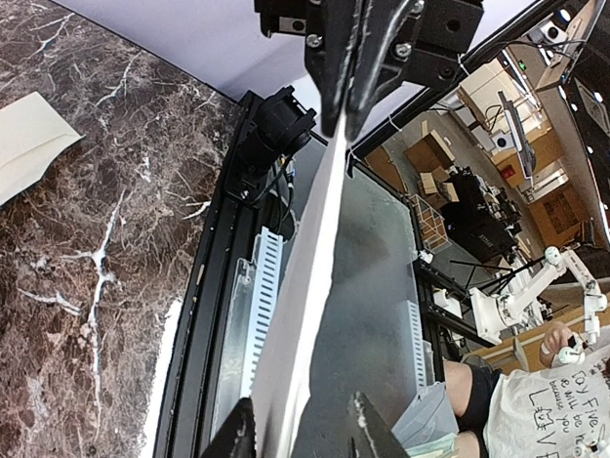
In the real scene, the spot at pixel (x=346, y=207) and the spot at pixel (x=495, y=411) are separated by 66.0cm, point to point.
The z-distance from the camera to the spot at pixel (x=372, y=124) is 73.1cm.
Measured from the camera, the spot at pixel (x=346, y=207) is 69.7cm away.
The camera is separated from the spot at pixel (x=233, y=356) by 37.1cm.
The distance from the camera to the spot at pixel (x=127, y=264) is 34.0cm.
